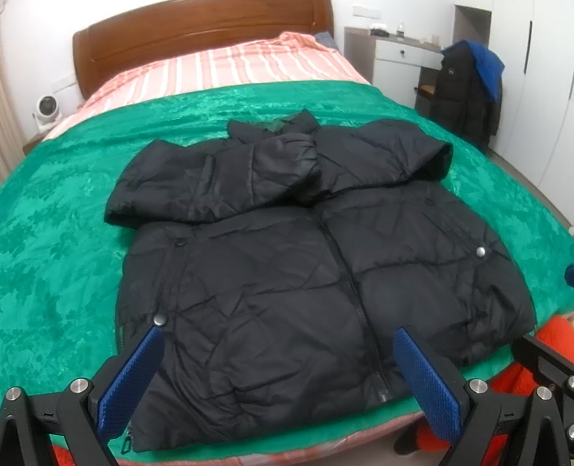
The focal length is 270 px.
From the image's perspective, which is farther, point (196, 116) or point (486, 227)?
point (196, 116)

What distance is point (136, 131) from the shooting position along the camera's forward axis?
2.241 ft

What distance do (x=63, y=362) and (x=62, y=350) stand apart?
0.056 ft

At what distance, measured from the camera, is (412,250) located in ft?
0.964

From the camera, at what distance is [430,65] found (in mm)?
1533

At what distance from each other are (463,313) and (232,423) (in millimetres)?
253

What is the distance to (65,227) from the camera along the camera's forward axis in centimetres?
39.8

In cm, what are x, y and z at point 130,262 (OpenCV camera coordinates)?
(-19.6, 3.5, 30.3)

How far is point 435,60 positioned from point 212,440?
89.85 inches

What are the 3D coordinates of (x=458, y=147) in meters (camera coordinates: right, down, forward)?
(0.465, -0.239, 0.615)

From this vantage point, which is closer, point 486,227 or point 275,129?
point 486,227

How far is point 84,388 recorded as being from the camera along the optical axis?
0.056 meters

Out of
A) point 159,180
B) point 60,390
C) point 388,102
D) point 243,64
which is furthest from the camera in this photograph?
point 243,64

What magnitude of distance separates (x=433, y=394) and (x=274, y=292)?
0.662 ft

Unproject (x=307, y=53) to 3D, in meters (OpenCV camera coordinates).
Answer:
(0.141, -1.137, 1.468)

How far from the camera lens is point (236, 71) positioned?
126.5 centimetres

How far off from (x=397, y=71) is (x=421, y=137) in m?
1.551

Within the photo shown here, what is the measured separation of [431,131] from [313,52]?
1200 mm

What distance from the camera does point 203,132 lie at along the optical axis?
2.164ft

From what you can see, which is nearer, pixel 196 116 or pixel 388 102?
pixel 196 116

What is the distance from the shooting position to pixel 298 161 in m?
0.367

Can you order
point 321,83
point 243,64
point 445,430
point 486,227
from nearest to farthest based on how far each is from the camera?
point 445,430, point 486,227, point 321,83, point 243,64

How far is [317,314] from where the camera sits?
242mm
